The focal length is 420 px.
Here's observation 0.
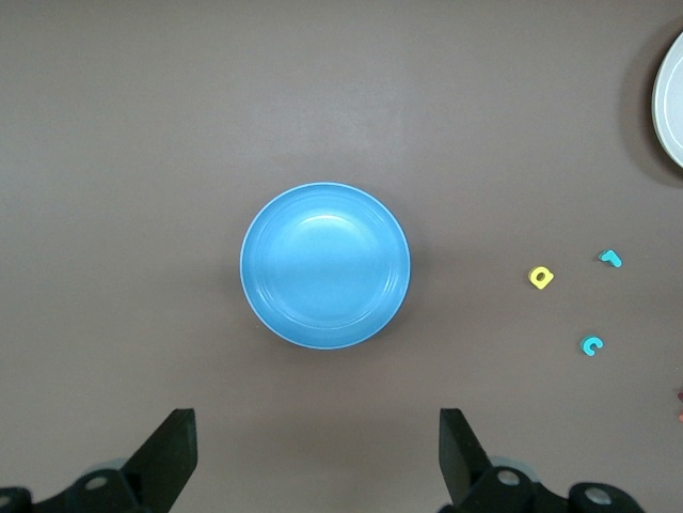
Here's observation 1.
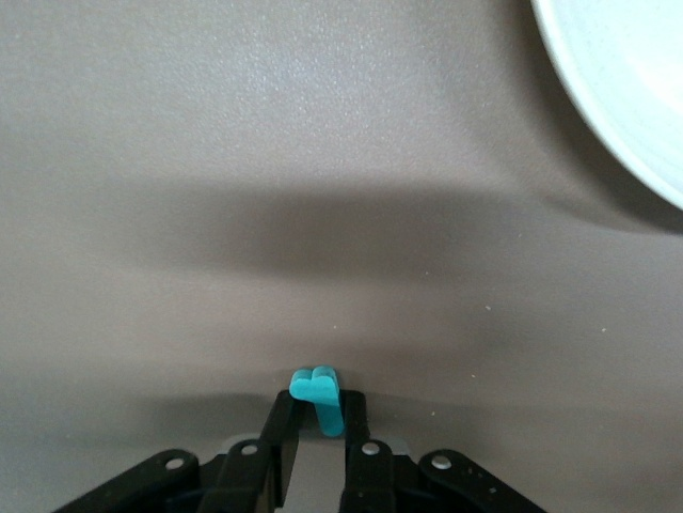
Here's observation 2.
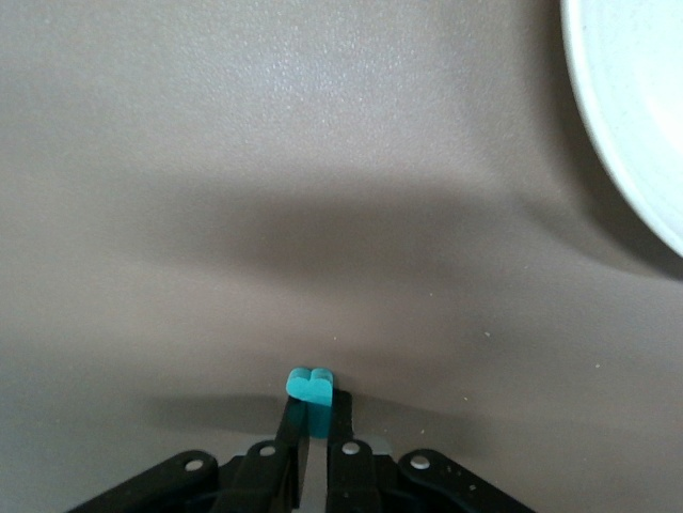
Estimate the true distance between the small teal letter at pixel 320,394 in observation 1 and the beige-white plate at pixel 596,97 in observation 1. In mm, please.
129
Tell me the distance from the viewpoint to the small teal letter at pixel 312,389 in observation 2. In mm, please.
149
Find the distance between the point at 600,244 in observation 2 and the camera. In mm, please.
142
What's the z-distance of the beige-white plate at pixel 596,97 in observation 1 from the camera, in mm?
118
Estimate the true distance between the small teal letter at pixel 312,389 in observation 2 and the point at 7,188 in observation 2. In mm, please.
124
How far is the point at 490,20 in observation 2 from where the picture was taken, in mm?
123
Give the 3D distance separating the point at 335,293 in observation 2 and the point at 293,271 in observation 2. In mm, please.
16
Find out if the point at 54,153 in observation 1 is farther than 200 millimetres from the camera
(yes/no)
No.
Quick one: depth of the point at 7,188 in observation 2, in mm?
137
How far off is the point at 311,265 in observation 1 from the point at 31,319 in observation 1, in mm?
103
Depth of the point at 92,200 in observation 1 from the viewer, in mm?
137
